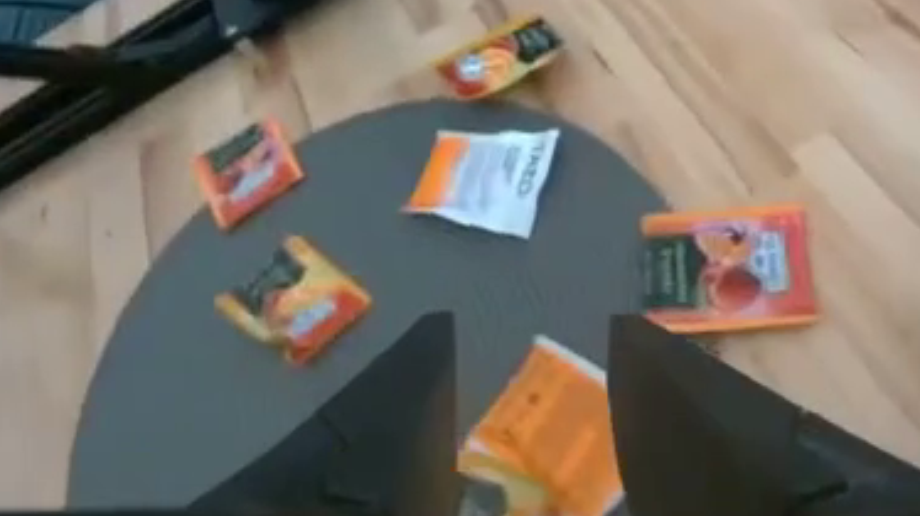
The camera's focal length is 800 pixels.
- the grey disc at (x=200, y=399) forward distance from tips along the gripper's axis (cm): 29.1
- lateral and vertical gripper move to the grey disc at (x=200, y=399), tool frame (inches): 6.3 to the left, then 8.1 down
